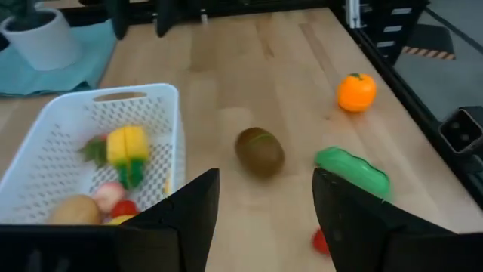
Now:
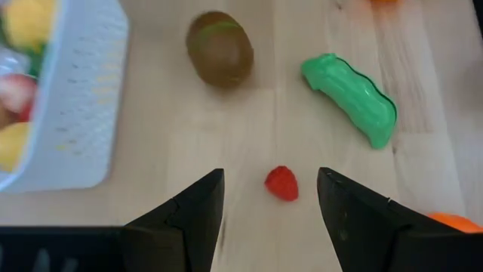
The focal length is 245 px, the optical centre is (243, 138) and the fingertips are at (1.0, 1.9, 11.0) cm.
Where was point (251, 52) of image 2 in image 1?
[283, 151]
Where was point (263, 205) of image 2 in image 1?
[311, 261]
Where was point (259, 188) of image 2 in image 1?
[306, 249]
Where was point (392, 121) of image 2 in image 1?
[387, 186]
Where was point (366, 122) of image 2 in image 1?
[370, 188]
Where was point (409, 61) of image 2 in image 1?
[383, 147]
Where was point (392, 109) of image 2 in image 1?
[385, 178]
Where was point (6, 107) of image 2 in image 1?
[100, 208]
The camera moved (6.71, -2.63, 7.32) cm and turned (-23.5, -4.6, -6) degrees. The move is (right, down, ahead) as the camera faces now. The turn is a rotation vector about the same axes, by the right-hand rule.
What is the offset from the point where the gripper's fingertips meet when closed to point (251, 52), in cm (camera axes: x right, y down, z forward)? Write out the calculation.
In image 1: (283, 151)
Lens distortion: small
Corrected for the turn = (283, 151) rotated by (23.5, 4.6, 6) degrees = (311, 52)
Shift in x = 311 - 251 = 60 px
Pixels from centre = 311 - 243 = 68 px
Depth = (focal length * move right - pixels from centre * move ahead) / shift = (245 * 6.71 - 68 * 7.32) / 60 = (1643.95 - 497.76) / 60 = 1146.19 / 60 = 19.1 cm
Right of the camera = (x - centre x) * depth / focal length = (251 - 243) * 19.1 / 245 = 0.6 cm
Down from the camera = (y - centre y) * depth / focal length = (52 - 138) * 19.1 / 245 = -6.7 cm
Offset = (right, down, depth) - fingertips = (0.6, -6.7, 19.1) - (1.0, 1.9, 11.0) = (-0.4, -8.6, 8.1) cm
Between the fingers? no
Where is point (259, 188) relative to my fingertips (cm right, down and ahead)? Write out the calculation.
In image 1: (306, 249)
Lens distortion: small
Corrected for the turn = (306, 249) rotated by (23.5, 4.6, 6) degrees = (314, 149)
Shift in x = 314 - 259 = 55 px
Pixels from centre = 314 - 243 = 71 px
Depth = (focal length * move right - pixels from centre * move ahead) / shift = (245 * 6.71 - 71 * 7.32) / 55 = (1643.95 - 519.72) / 55 = 1124.23 / 55 = 20.4 cm
Right of the camera = (x - centre x) * depth / focal length = (259 - 243) * 20.4 / 245 = 1.3 cm
Down from the camera = (y - centre y) * depth / focal length = (188 - 138) * 20.4 / 245 = 4.2 cm
Offset = (right, down, depth) - fingertips = (1.3, 4.2, 20.4) - (1.0, 1.9, 11.0) = (0.3, 2.3, 9.4) cm
Between the fingers? no
